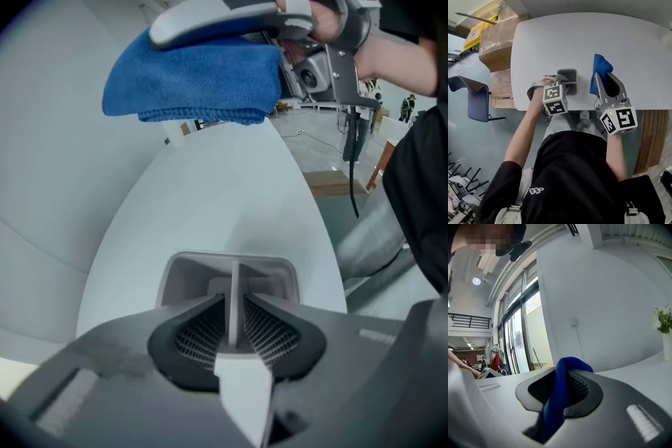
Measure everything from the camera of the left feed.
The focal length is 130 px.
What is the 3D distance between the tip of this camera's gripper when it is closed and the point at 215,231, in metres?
0.151

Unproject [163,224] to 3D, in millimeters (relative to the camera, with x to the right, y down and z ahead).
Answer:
(-150, 1, 312)

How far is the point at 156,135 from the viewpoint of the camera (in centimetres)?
82.4

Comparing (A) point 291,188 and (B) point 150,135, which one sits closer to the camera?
(A) point 291,188

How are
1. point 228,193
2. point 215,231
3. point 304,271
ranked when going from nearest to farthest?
1. point 304,271
2. point 215,231
3. point 228,193

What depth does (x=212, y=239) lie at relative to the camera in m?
0.241

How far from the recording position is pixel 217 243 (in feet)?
0.757

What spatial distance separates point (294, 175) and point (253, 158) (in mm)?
147

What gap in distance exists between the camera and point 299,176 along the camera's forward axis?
0.271 metres

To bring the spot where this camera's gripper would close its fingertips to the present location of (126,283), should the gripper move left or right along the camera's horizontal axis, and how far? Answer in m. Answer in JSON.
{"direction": "left", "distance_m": 0.229}

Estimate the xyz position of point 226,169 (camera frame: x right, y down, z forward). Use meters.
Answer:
(0.006, -0.162, 0.376)

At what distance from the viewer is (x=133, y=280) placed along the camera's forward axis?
237 mm

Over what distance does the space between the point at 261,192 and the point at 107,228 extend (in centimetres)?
67.1

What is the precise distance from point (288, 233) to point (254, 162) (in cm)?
25.2

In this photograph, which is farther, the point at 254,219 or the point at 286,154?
the point at 286,154

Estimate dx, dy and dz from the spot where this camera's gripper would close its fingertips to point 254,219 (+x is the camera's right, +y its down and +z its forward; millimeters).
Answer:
(42, -64, 130)

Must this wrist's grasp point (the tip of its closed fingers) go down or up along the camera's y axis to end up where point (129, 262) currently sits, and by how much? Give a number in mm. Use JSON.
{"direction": "down", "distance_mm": 35}

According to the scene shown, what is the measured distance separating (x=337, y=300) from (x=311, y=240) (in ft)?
0.307

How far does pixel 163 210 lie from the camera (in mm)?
347

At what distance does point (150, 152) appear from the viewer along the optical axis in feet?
2.572

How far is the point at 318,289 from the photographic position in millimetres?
138

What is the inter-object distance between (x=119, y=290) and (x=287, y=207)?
397mm

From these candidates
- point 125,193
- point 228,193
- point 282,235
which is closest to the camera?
point 282,235

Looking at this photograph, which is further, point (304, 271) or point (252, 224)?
point (252, 224)

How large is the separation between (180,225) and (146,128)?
89.6cm

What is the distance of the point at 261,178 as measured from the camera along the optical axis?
0.997 feet

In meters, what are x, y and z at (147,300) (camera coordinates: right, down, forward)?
(-0.141, 0.138, 0.203)
